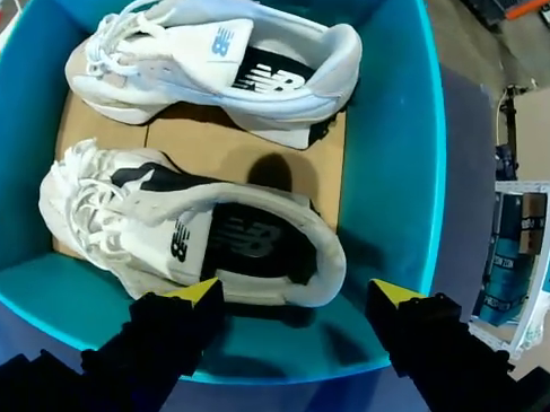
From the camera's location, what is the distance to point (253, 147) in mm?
228

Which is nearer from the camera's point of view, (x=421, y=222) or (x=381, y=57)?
(x=421, y=222)

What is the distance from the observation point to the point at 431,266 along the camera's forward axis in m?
0.11

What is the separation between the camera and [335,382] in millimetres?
267

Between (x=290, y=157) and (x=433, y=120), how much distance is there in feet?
0.47

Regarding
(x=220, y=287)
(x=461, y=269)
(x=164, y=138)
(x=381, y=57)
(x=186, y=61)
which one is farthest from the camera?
(x=461, y=269)

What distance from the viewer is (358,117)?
0.21 m

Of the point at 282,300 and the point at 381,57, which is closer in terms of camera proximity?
the point at 282,300

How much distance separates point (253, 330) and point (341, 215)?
0.14 meters

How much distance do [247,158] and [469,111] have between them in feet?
1.17

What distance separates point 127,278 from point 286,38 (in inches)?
8.29

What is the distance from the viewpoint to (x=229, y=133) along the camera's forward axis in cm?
22.4

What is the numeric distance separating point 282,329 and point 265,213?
0.09m

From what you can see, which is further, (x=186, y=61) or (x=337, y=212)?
(x=337, y=212)

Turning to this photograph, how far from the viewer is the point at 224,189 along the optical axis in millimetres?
127

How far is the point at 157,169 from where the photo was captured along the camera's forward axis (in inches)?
6.45

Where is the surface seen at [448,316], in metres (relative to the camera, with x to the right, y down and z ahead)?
(0.061, 0.041, 0.061)

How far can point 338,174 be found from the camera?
24.1 cm

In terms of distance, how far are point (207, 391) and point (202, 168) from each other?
292mm

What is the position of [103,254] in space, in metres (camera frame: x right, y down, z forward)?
(-0.113, 0.033, 0.124)

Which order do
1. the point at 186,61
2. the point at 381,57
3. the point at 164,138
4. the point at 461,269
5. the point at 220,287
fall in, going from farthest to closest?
the point at 461,269 > the point at 164,138 > the point at 381,57 > the point at 186,61 > the point at 220,287

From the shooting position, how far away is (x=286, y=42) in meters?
0.17

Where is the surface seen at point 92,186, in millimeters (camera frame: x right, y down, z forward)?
(-133, -12, 134)
